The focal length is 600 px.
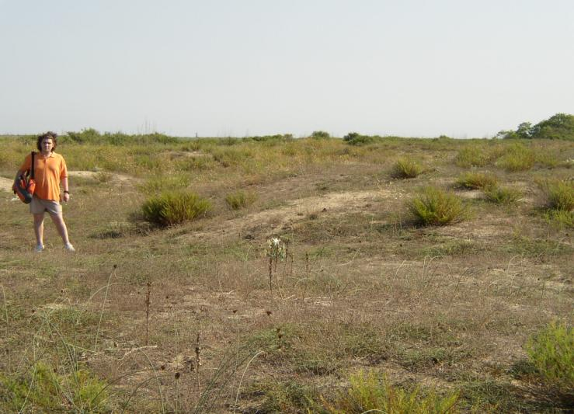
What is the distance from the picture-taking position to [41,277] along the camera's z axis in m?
6.02

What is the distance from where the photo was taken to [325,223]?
9.58 m

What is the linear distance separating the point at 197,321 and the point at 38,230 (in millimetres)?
4453

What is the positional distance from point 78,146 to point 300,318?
2335 centimetres

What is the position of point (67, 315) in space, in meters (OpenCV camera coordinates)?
(-1.67, 0.83, 4.59)

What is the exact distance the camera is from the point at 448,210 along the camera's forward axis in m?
9.11

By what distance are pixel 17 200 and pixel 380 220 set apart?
27.0 ft

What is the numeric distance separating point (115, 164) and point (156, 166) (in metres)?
1.31

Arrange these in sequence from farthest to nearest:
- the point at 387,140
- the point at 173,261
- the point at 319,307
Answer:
the point at 387,140
the point at 173,261
the point at 319,307

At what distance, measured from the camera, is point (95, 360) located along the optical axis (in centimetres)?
389

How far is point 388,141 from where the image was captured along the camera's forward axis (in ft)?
102

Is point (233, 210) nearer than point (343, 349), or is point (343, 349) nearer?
point (343, 349)

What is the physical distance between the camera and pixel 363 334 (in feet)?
13.8

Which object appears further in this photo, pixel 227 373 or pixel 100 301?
pixel 100 301

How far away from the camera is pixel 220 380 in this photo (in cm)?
356

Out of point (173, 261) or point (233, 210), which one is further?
point (233, 210)

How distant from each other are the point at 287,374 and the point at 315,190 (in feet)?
28.2

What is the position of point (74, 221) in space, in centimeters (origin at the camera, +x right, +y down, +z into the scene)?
(-393, 27, 1120)

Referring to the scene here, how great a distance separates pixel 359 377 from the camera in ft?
10.8

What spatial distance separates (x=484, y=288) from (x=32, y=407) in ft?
13.2

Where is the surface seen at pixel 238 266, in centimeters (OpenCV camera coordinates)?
(-53, 65, 664)

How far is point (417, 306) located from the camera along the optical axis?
16.2ft

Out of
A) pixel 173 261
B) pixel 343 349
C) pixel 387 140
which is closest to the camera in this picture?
pixel 343 349
